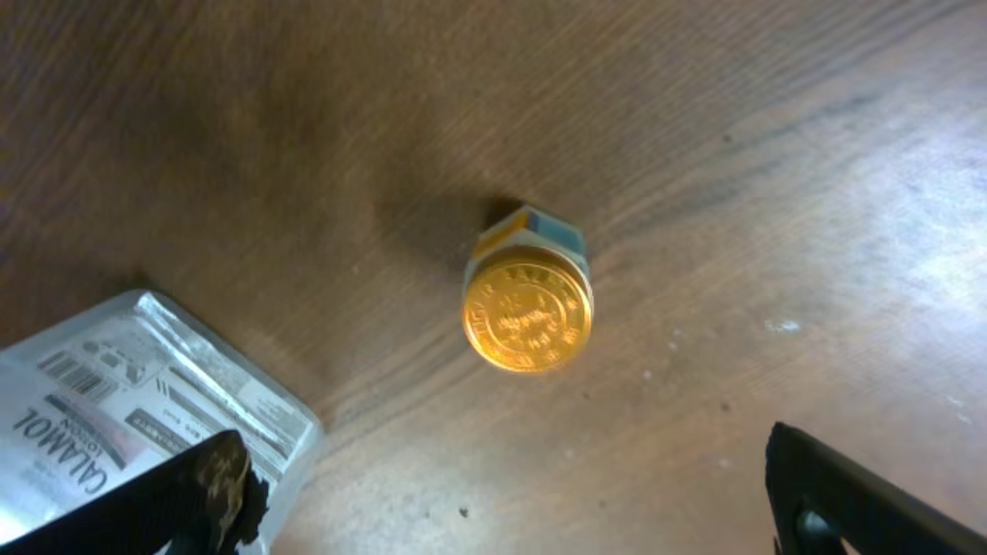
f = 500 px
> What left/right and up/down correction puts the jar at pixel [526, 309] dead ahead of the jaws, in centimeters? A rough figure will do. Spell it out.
One centimetre to the right; zero centimetres up
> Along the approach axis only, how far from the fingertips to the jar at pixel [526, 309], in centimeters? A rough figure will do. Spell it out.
Six centimetres
